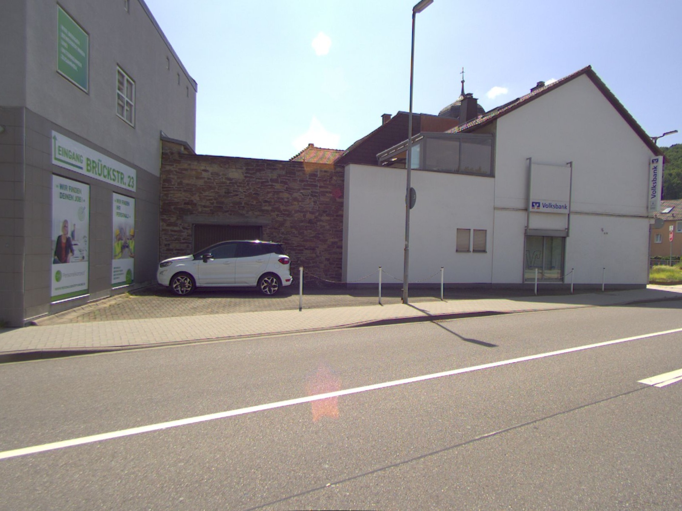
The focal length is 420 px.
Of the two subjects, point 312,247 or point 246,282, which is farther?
point 312,247

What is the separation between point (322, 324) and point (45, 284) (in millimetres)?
5380

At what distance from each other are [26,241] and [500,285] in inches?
647

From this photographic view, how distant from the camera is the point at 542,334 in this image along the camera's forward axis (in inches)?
315

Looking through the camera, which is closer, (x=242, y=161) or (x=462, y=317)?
(x=462, y=317)

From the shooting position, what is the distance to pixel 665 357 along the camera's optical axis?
20.6 feet

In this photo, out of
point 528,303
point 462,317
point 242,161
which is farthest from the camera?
point 242,161

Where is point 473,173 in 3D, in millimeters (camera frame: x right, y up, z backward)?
(5511, 3260, -17519)

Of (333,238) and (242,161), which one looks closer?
(242,161)

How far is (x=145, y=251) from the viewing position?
13.7 m

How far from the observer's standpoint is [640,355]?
6.43m

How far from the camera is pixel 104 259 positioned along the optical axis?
34.7 ft

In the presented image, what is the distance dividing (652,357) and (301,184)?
12.0 meters

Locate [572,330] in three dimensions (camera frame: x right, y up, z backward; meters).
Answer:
(4.63, -1.44, -8.45)

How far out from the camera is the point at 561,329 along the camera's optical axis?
28.6 ft

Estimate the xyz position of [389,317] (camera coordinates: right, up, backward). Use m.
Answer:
(1.06, -1.30, -9.12)

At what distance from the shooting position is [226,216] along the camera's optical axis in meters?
15.1

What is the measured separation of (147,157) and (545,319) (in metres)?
12.5

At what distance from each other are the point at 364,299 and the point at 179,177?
786 centimetres

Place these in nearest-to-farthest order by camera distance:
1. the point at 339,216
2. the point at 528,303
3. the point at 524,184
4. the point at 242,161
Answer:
1. the point at 528,303
2. the point at 242,161
3. the point at 339,216
4. the point at 524,184

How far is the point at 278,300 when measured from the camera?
11.2 m

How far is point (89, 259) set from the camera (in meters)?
9.82

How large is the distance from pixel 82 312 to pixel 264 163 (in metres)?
8.48
